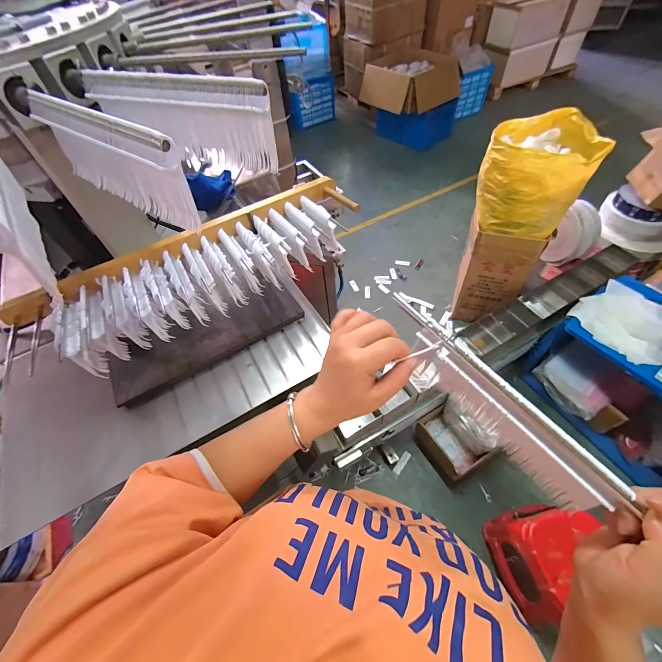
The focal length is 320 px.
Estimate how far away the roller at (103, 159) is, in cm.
27.8
